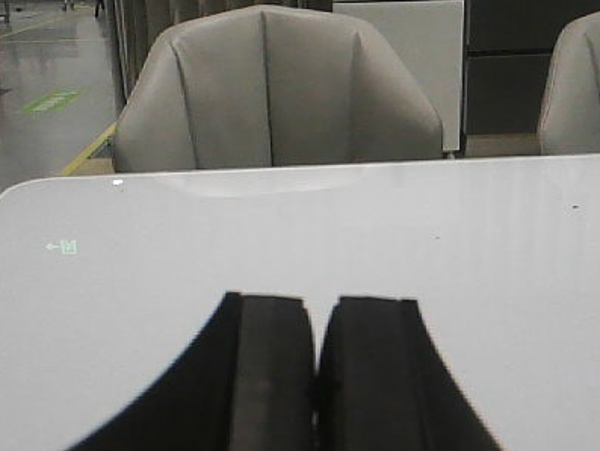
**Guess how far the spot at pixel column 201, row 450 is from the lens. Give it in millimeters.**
roughly 80 mm

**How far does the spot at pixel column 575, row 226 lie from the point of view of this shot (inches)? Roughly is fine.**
roughly 28 in

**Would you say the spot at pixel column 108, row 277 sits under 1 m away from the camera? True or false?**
true

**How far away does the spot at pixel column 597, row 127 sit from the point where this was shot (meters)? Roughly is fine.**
roughly 1.06 m

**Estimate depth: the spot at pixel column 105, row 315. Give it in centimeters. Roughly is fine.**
roughly 59 cm

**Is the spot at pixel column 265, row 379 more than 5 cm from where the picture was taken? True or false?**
true

